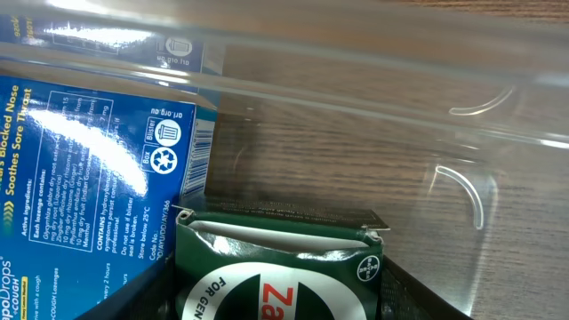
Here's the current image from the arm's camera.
The point at column 476, row 36 and the point at column 52, row 44: how much farther off is the second one (cm)?
2.1 centimeters.

Could you figure out which of the point at column 341, row 144 and the point at column 134, row 127 is farther away?
The point at column 341, row 144.

What's the length of the vector from the point at column 476, row 36 to the point at column 478, row 175 (cm)?
5.8 centimeters.

Checking: how far is the point at column 136, row 237 from my camera right now (cm)?
10.0 centimeters.

Let me know the depth of the point at column 322, row 106. Use cm.
12.6 centimeters.

Compute the depth of the point at column 478, row 175 in camera coordinates. Use cm.
12.1 centimeters.

The point at column 322, row 106 is how far from the point at column 136, row 237 (cm)?
8.9 centimeters.

